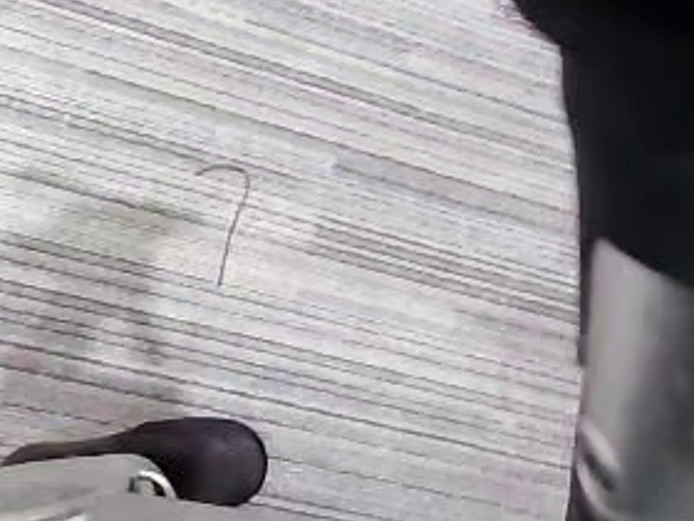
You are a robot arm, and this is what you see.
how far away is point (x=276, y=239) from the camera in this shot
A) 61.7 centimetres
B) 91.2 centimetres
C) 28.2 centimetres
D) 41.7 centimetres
A) 61.7 centimetres
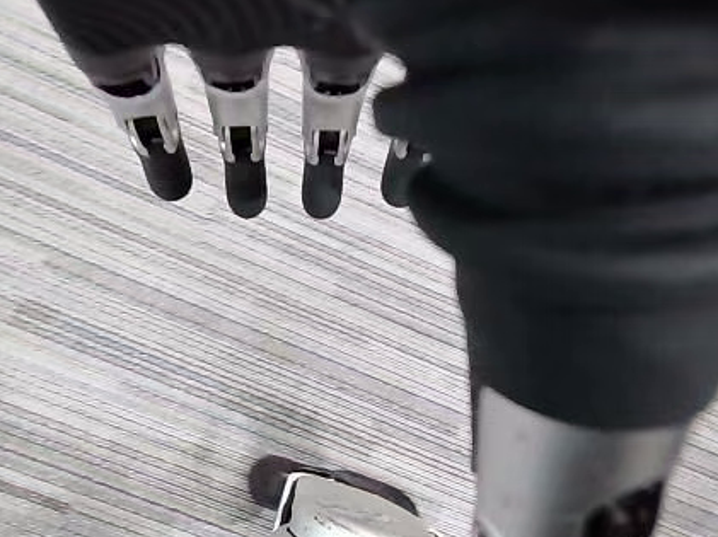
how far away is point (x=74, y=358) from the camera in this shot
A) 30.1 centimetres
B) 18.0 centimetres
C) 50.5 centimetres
C) 50.5 centimetres
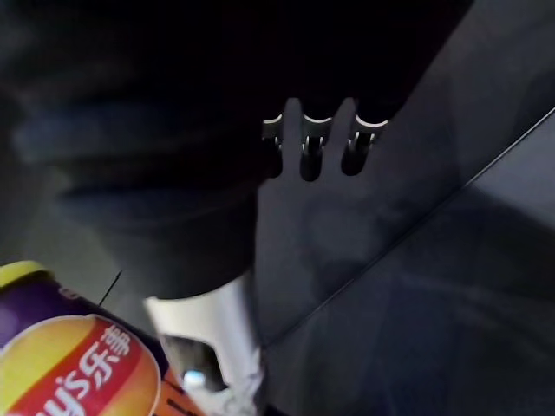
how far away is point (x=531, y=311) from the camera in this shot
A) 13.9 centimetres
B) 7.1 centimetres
A) 13.9 centimetres
